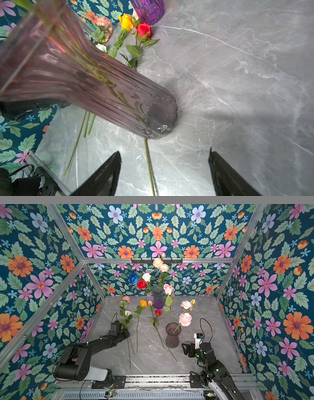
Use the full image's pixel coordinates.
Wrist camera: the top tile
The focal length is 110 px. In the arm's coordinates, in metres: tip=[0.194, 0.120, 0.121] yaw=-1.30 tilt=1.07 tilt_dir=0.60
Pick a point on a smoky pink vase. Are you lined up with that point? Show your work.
Smoky pink vase: at (101, 88)
Going straight down, the gripper lands at: (198, 158)
Gap right in the picture ≈ -0.052 m
Gap up in the picture ≈ 0.061 m
Picture right, in the arm's axes = (cos(yaw), sin(yaw)) = (cos(-1.30), sin(-1.30)) = (0.267, -0.964)
Picture up, in the arm's axes = (-sin(yaw), cos(yaw)) = (0.964, 0.267)
Move = gap right * picture right + gap up * picture up = -0.052 * (0.267, -0.964) + 0.061 * (0.964, 0.267) = (0.045, 0.066) m
Target = tip + move = (0.194, 0.120) + (0.045, 0.066) = (0.239, 0.186) m
Distance to move = sqrt(0.045^2 + 0.066^2) = 0.080 m
Lined up (within 0.02 m)? 0.080 >= 0.02, so no
